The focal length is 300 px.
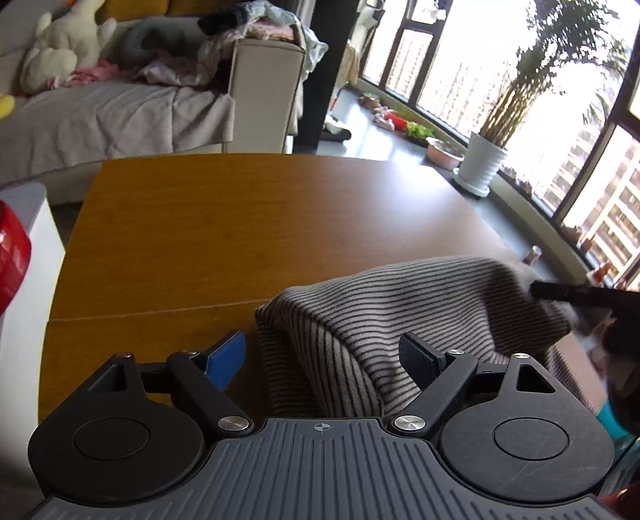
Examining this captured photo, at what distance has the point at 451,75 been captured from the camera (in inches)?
88.76

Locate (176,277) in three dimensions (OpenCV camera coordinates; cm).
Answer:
(-12.4, 1.2, 23.5)

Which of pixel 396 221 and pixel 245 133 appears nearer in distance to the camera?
pixel 396 221

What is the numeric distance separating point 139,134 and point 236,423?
1.042 metres

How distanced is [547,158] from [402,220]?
6.666 ft

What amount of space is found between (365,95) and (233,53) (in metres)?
2.735

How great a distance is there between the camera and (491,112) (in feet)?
5.451

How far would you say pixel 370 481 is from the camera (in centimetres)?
4.6

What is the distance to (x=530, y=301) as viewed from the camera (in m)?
0.223

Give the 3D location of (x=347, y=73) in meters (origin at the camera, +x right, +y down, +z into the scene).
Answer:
(0.170, -1.238, 1.654)

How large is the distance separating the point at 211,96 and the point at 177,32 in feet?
1.952

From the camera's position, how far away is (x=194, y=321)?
21.2 centimetres

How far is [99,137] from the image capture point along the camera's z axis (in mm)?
729

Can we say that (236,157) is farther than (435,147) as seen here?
No

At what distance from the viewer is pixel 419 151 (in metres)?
2.281

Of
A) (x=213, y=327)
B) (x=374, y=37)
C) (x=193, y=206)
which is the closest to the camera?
(x=213, y=327)

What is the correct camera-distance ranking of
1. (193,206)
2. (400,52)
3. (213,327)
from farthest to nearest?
(400,52)
(193,206)
(213,327)

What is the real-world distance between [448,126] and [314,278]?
276.4 centimetres

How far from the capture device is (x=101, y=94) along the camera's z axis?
720mm

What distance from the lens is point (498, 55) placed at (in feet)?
5.558

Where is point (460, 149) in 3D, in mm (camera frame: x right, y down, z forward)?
(1193, -980, 2222)

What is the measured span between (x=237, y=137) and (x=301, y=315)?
0.976 meters
